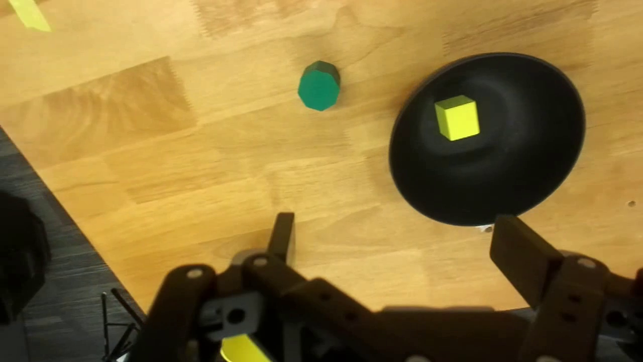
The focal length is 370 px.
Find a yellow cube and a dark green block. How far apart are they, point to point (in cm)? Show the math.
Yellow cube: at (458, 125), depth ≈ 36.5 cm
Dark green block: at (318, 89), depth ≈ 34.8 cm
Offset across the image ≈ 14.2 cm
Depth offset = 36.5 - 34.8 = 1.7 cm
Straight-line distance = √(offset across the image² + depth offset²) = √(14.2² + 1.7²) = 14.3 cm
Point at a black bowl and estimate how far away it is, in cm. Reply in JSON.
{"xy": [532, 151], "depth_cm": 38.1}
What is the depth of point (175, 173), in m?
0.454
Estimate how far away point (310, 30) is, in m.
0.358
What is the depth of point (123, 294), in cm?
177.5
